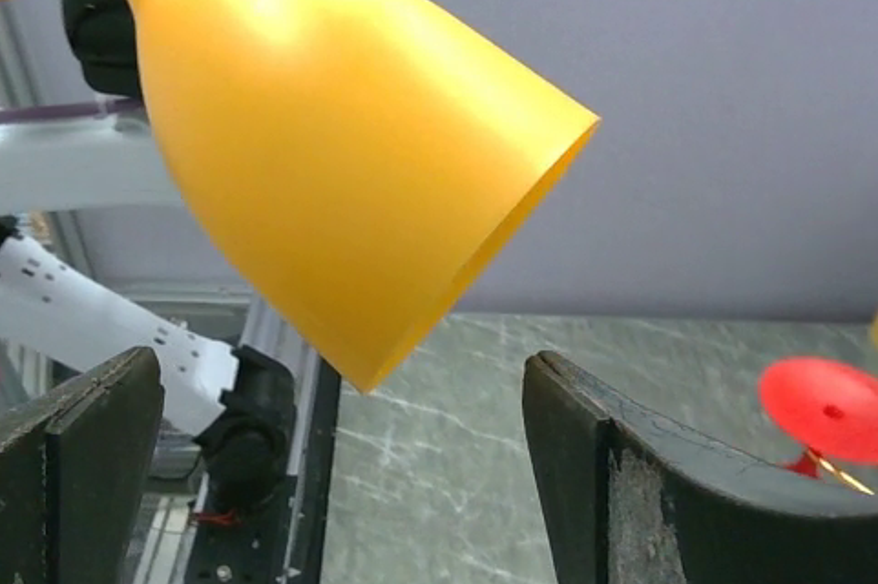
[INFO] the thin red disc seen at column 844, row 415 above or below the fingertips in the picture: below
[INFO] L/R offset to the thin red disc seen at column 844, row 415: 25.2 centimeters to the right
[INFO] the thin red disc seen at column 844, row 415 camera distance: 37.3 centimeters
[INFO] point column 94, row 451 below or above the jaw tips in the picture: below
